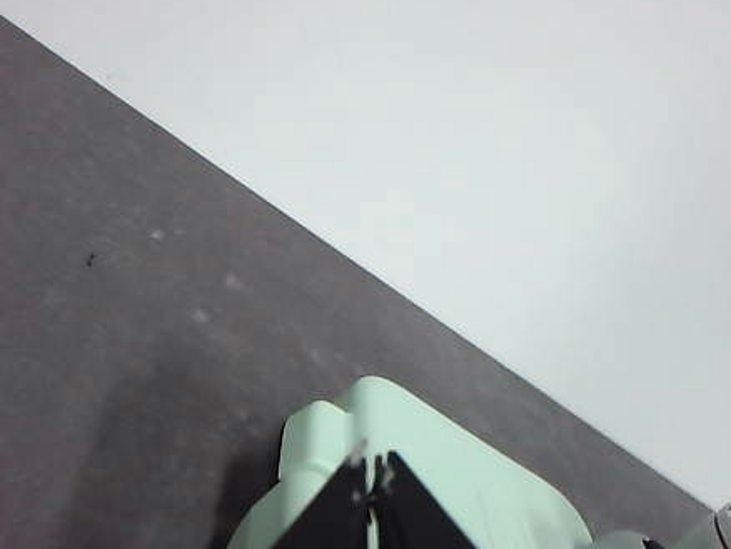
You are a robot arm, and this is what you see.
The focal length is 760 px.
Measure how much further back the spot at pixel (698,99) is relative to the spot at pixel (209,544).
It's 0.368 meters deeper.
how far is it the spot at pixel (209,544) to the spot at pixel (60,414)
Roughly 0.090 meters in a straight line.
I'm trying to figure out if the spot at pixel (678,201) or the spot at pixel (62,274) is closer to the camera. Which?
Should be the spot at pixel (62,274).
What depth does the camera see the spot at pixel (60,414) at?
0.346 meters from the camera.
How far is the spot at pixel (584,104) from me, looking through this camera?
I'd say 0.711 meters.
